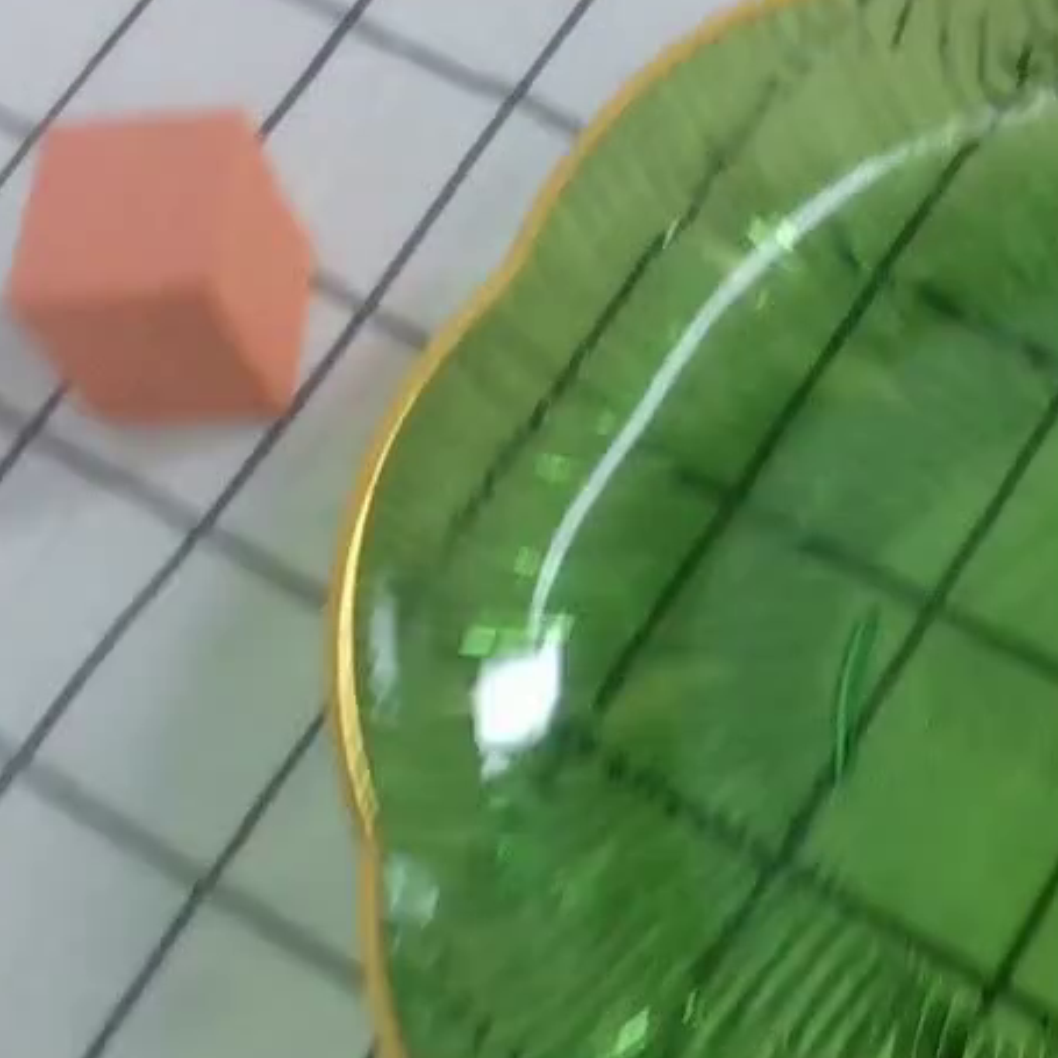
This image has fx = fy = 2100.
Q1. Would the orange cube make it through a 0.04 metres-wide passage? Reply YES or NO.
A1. NO

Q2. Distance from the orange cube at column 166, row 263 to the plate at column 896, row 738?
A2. approx. 0.139 metres

